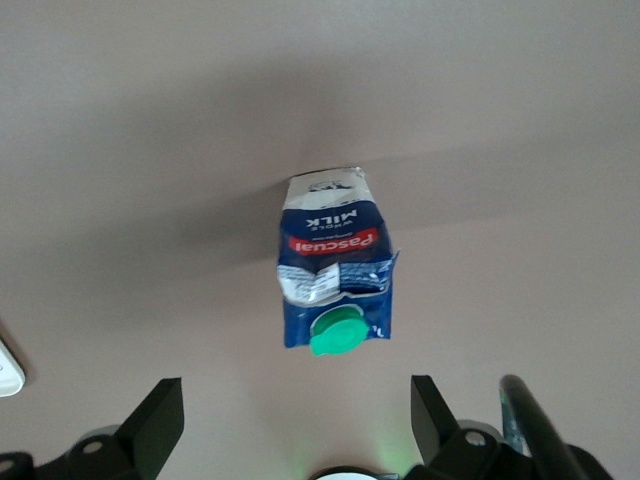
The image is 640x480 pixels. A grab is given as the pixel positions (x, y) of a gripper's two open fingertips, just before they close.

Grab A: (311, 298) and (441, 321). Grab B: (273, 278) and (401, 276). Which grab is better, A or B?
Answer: B

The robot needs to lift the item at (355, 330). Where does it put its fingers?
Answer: [[267, 292], [406, 286]]

